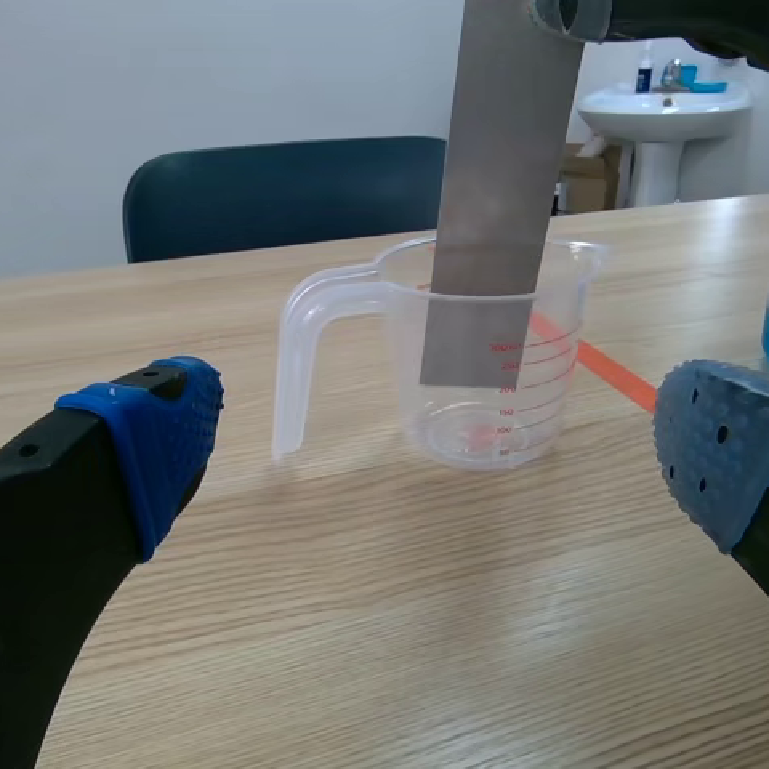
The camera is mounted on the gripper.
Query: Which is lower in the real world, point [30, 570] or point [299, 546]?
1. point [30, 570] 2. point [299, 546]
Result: 2.
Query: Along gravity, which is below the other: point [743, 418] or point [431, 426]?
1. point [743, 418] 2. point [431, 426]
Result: 2.
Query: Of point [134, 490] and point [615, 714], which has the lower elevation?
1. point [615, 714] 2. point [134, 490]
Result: 1.
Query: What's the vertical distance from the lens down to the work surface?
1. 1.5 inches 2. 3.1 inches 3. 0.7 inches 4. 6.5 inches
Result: 4.
